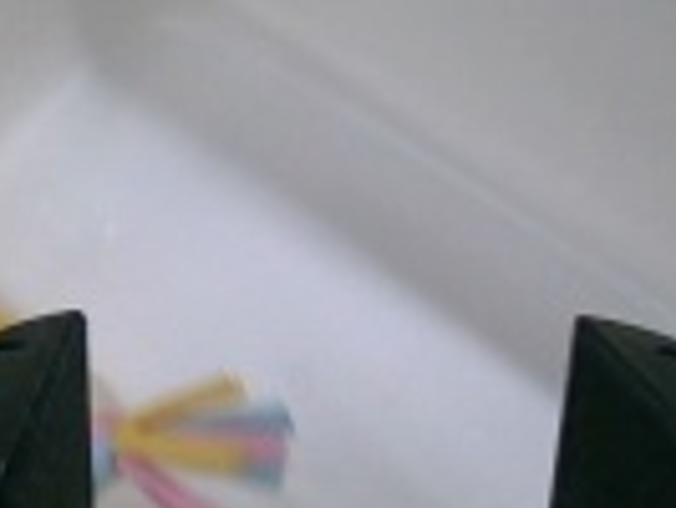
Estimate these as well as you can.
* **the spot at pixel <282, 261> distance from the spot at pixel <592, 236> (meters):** 0.081
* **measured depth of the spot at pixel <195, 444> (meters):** 0.276
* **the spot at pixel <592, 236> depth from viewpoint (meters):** 0.293
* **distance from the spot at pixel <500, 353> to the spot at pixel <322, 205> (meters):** 0.063
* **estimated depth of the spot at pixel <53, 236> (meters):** 0.306
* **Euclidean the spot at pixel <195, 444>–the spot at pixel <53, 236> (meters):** 0.075
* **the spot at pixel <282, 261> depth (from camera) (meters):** 0.299
